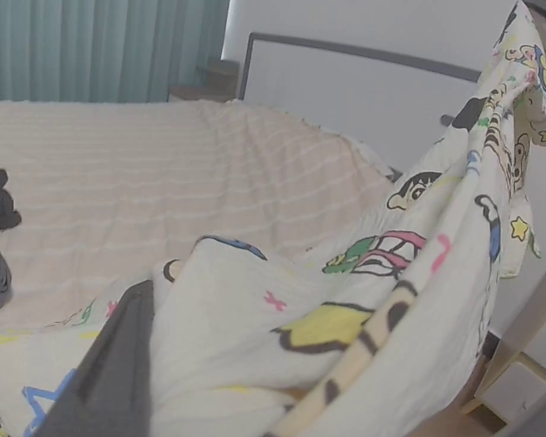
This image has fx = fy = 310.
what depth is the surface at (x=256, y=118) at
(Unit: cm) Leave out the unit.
120.2
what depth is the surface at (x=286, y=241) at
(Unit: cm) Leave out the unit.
67.5
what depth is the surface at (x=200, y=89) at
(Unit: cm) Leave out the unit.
187.6
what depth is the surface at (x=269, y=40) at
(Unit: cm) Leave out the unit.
154.2
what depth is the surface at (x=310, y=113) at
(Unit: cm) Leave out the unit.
145.8
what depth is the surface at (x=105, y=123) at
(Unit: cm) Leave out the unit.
102.0
